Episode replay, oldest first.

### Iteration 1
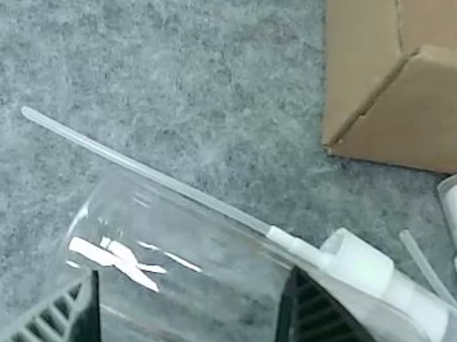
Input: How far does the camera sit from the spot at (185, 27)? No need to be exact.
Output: 236 millimeters.
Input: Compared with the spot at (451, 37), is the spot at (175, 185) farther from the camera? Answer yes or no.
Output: No.
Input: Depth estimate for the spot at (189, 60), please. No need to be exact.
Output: 230 millimeters.
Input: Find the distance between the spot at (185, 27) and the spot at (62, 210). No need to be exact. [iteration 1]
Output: 94 millimeters.

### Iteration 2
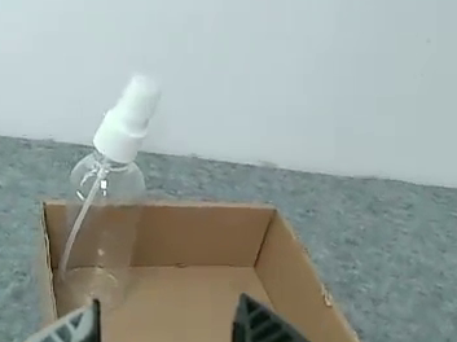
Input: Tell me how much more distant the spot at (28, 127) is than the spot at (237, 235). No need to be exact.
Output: 135 millimeters.
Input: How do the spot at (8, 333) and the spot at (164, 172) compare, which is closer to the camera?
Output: The spot at (8, 333).
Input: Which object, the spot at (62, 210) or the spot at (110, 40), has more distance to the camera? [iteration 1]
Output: The spot at (110, 40).

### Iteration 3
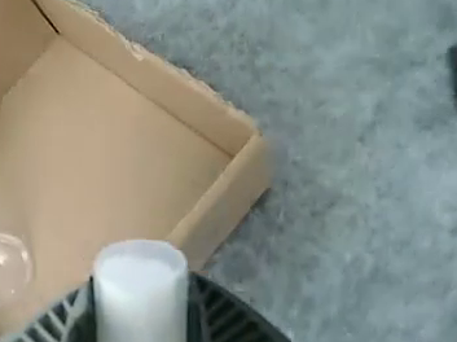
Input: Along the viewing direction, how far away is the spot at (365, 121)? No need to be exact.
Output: 303 millimeters.
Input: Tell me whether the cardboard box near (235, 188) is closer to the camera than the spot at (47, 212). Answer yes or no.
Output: Yes.
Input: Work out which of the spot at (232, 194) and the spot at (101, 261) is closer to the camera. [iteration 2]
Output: The spot at (101, 261).
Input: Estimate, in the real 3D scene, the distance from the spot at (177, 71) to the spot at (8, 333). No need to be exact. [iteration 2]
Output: 300 millimeters.
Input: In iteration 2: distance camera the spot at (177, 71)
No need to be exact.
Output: 565 millimeters.
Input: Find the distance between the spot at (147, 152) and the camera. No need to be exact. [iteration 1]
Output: 205 millimeters.
